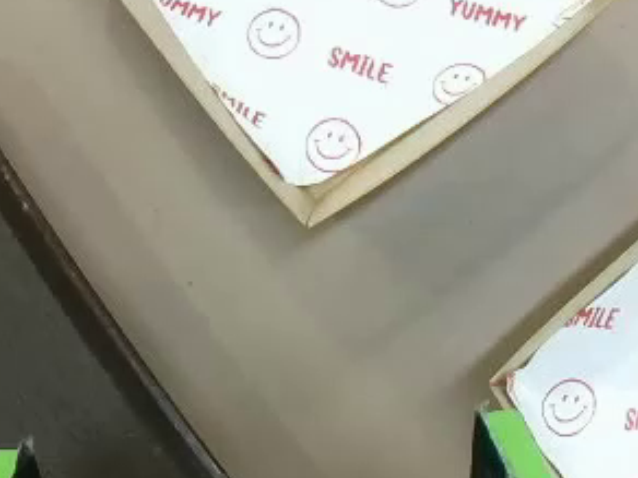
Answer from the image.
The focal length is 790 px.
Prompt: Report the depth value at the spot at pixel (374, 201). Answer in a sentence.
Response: Measured from the camera, the spot at pixel (374, 201) is 25.2 cm away.

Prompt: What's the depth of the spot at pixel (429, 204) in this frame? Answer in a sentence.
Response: The estimated depth of the spot at pixel (429, 204) from the camera is 25.1 cm.

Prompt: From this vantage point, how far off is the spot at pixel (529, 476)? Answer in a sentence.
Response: The photo places the spot at pixel (529, 476) at a depth of 11.4 cm.

